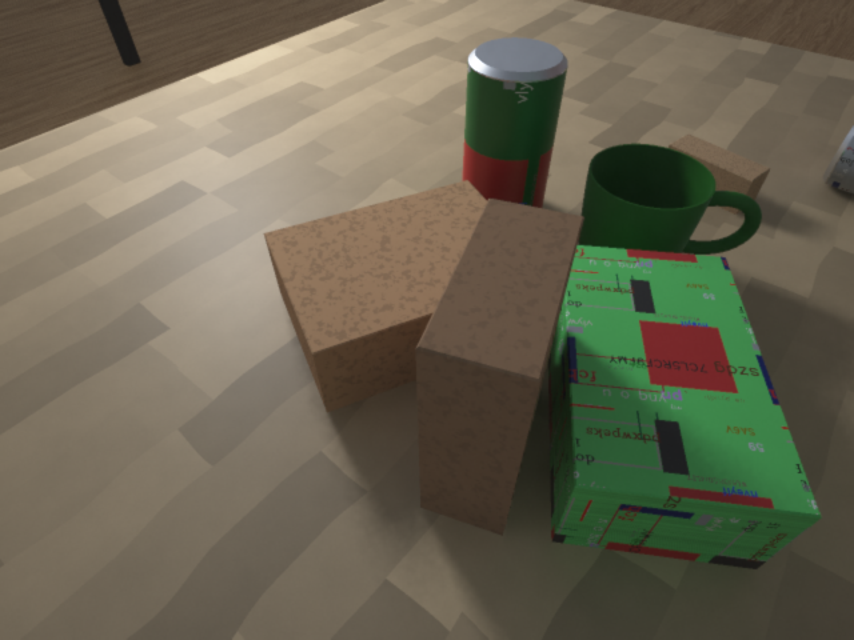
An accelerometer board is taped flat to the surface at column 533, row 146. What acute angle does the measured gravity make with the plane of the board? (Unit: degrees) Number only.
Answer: 0
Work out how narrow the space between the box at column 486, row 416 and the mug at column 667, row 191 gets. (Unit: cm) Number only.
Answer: 10
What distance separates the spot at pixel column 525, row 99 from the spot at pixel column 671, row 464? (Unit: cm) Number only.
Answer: 24
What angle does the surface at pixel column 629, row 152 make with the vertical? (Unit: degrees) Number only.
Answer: 2
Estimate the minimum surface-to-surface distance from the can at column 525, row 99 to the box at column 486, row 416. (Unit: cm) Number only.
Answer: 14
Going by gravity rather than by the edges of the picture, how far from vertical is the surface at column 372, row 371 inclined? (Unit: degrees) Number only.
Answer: 0
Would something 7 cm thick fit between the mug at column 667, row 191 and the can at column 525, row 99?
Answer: Nope.
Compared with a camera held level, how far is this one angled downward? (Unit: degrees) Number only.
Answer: 47
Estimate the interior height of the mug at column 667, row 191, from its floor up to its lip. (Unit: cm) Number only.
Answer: 6
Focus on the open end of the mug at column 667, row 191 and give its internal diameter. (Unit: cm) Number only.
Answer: 8
